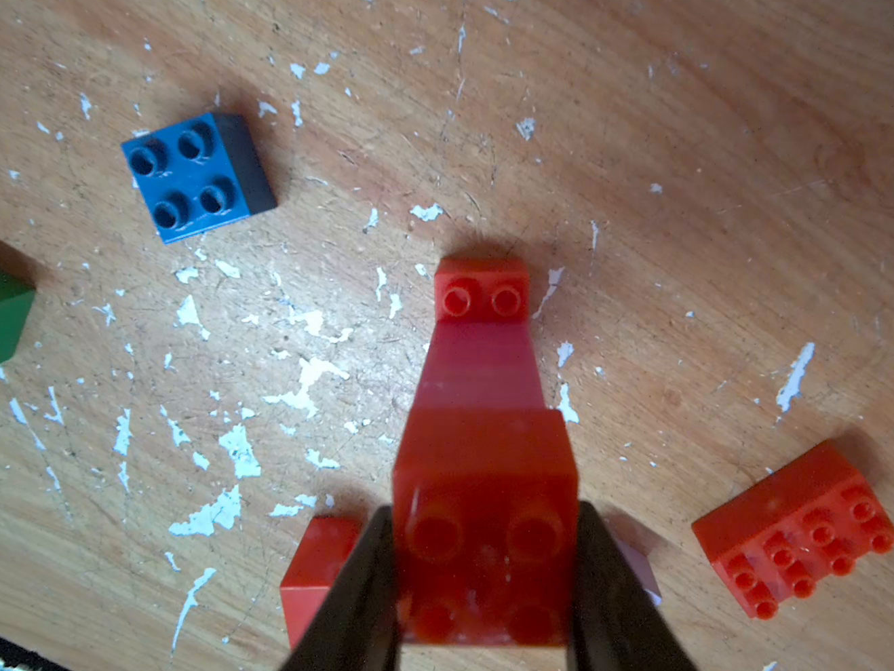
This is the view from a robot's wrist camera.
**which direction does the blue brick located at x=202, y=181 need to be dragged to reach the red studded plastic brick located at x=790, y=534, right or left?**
right

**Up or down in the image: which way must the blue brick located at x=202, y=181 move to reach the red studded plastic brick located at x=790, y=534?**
down

